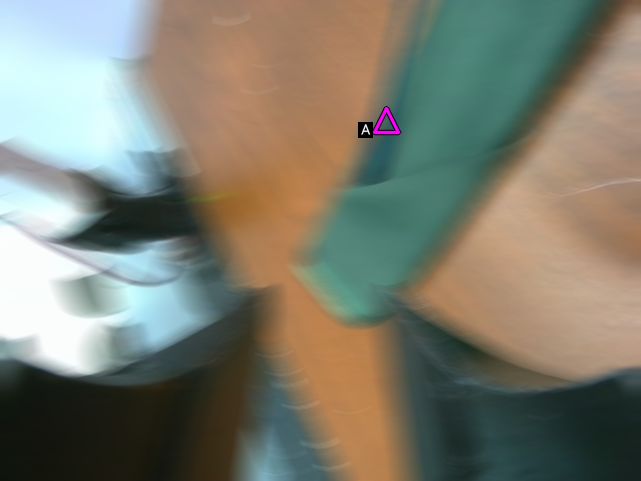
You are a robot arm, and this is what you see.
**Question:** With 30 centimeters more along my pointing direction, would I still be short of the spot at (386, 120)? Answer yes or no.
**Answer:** No.

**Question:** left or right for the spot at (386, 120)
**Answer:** Looks like right.

